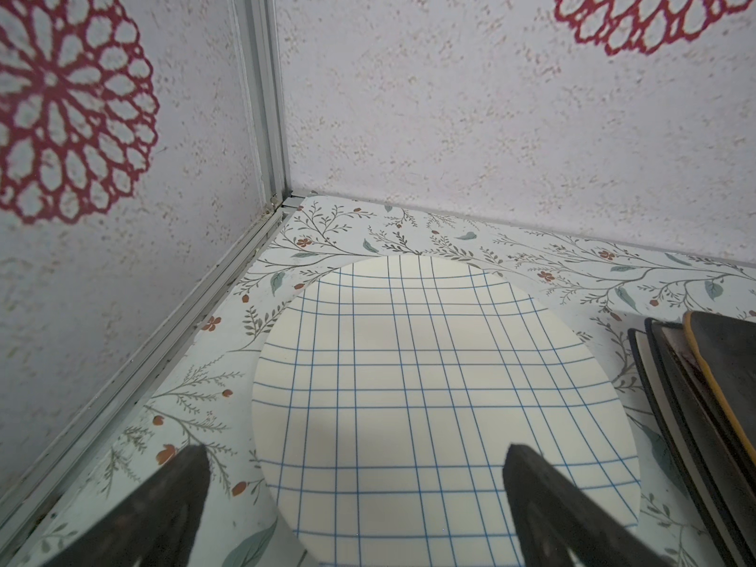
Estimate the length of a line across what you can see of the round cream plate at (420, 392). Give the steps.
Real span ≈ 25.0 cm
Opposite edges: (252, 411), (624, 411)
Span in pixels = 624 - 252 = 372 px
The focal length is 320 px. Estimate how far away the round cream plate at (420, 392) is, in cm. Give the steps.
Distance from the camera = focal length × real span / span in pixels = 320 × 25.0 / 372 = 21.5 cm
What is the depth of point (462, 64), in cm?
35.1
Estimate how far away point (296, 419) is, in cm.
21.2
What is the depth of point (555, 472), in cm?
8.0
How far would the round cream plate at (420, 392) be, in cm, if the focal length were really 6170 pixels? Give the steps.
Distance from the camera = focal length × real span / span in pixels = 6170 × 25.0 / 372 = 414.7 cm
